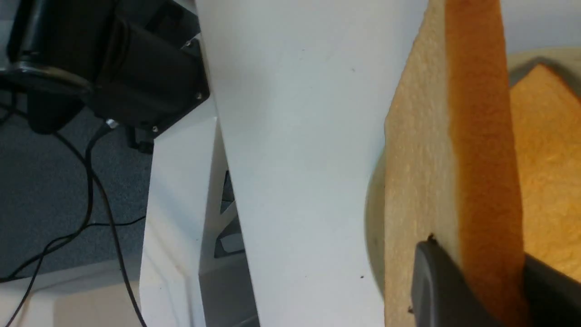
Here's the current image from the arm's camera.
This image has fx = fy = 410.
Which of the two, the point at (39,73) or the point at (267,102), is further from the camera? Answer: The point at (267,102) is the farther one.
Work out how far the point at (172,55) is from the camera's viewpoint. Report lengths in cm. Answer: 43.1 cm from the camera.
Does the gap between the lens and the point at (352,271) exceed 73 cm? Write 1 for yes and 0 for no. Answer: 0
80 cm: is the point at (228,61) farther than that from the camera? Write 1 for yes and 0 for no. Answer: 0
What's the depth of the point at (381,126) in this frame, in cm? Answer: It's about 31.3 cm away.
